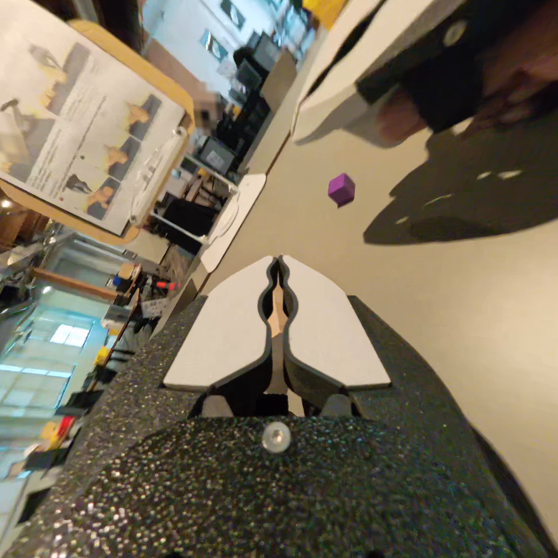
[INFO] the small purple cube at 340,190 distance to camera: 235 mm.
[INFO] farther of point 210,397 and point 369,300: Point 369,300.
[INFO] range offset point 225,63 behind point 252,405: 3674 mm.
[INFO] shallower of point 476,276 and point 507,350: Point 507,350.
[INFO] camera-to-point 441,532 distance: 39 mm.
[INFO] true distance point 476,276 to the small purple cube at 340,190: 143 mm.
